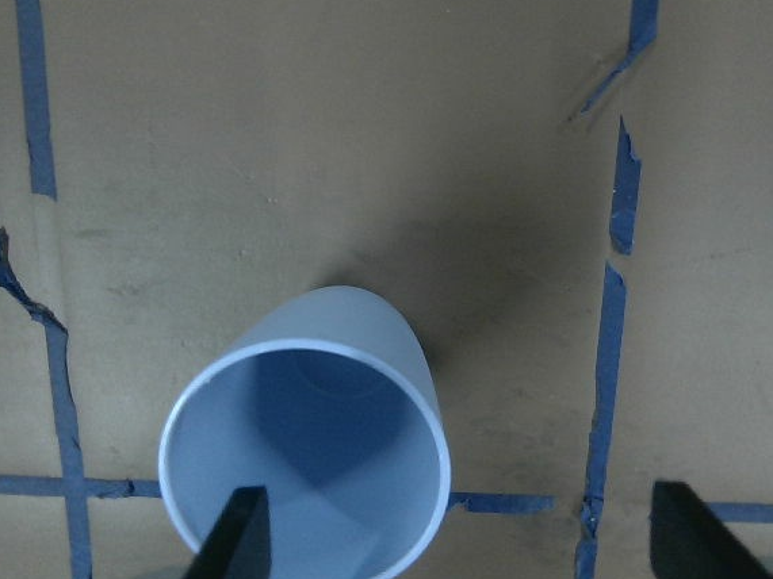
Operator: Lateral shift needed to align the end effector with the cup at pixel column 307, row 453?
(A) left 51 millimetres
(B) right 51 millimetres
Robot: (A)
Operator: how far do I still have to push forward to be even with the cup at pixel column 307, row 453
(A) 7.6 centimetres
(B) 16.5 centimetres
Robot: (A)
